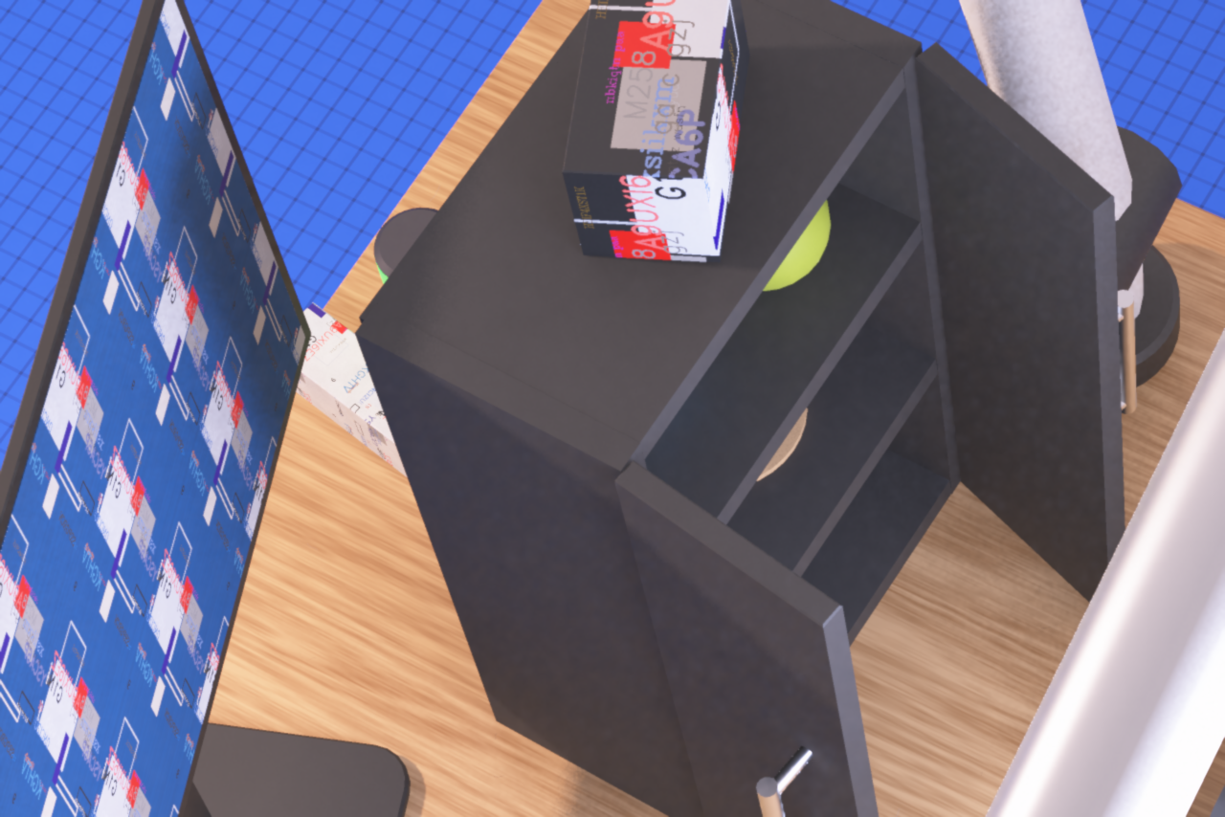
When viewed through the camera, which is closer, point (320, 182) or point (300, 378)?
point (300, 378)

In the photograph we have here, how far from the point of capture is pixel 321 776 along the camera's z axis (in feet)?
7.614

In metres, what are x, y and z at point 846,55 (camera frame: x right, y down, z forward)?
(0.116, -0.175, 1.983)

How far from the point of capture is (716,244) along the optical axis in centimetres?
191.9

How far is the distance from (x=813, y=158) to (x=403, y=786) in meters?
0.539

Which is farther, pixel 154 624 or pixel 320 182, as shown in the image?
pixel 320 182

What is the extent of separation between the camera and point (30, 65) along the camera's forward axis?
348.4 centimetres

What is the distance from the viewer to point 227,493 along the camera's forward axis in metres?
2.175

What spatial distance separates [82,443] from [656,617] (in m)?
0.300

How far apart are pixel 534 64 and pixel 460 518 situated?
55.6cm

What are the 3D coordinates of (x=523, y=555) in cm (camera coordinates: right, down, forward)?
(-4.6, 7.6, 206.5)

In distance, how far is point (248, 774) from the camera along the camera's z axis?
2.327 m

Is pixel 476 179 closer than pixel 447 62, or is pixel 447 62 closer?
pixel 476 179

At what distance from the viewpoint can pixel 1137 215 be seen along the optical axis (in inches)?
89.63

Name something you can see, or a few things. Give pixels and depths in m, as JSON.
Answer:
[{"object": "box", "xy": [657, 127], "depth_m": 1.884}]

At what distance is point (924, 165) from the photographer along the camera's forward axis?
2067 millimetres

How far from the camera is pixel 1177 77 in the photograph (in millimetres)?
3329

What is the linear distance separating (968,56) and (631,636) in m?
1.389
